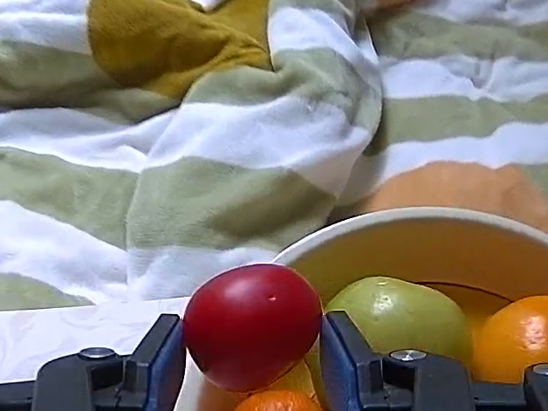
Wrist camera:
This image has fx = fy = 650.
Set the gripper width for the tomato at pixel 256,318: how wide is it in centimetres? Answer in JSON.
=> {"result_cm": 3.1}
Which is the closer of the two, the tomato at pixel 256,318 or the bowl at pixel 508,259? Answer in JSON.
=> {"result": "tomato"}
